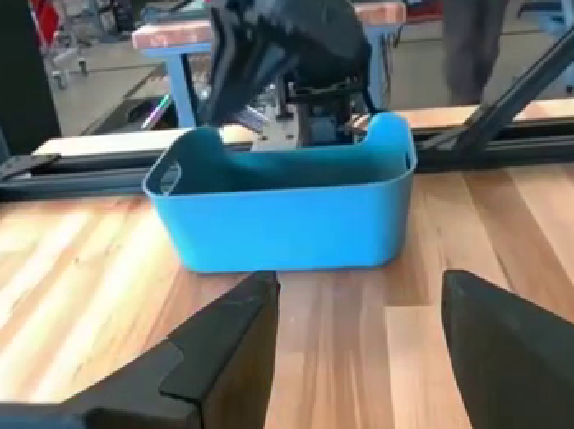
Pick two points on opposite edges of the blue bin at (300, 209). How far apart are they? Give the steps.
True span ≈ 18.3 cm
Edge pixels: (155, 208), (411, 187)
Apparent span = √((411 - 155)² + (208 - 187)²) = 257 px
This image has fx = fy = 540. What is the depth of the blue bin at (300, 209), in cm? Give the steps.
Distance from the camera = focal length × true span / apparent span = 540 × 18.3 / 257 = 38.5 cm
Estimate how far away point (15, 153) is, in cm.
284.6
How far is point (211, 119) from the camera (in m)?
0.354
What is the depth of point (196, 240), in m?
0.397
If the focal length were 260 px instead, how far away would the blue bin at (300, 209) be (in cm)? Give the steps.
Distance from the camera = focal length × true span / apparent span = 260 × 18.3 / 257 = 18.5 cm
